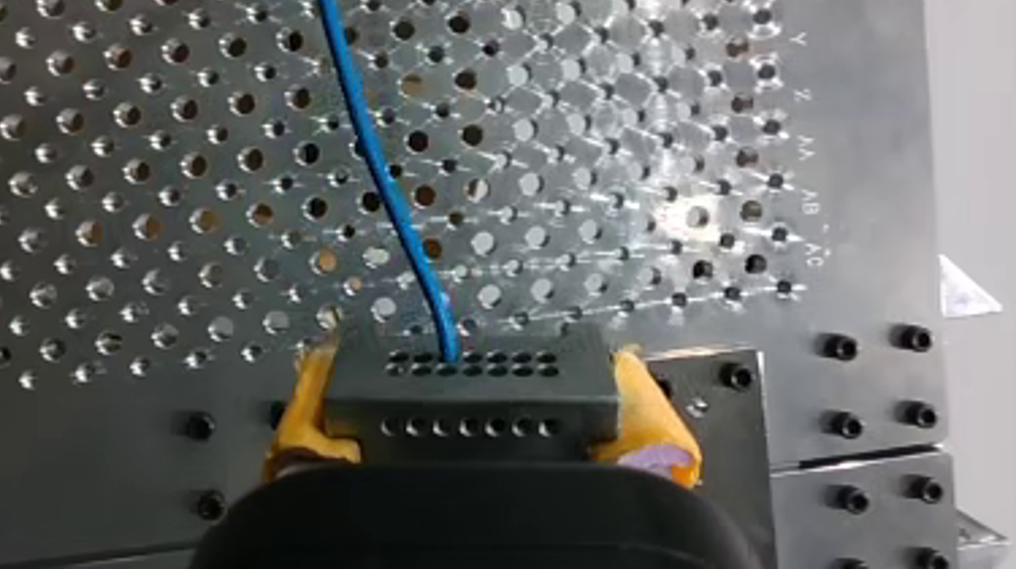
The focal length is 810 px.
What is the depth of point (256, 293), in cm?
29.8
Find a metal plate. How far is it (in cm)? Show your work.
Pixel: (827, 535)
Opposite edges: (775, 525), (953, 506)
Size in the image = sqrt((953 - 775)^2 + (525 - 506)^2) = 179 px
Physical size ≈ 7.0 cm
Distance = focal length * physical size / size in the image = 810 * 7.0 / 179 = 31.7 cm
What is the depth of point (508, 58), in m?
0.29
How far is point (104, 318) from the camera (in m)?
0.30
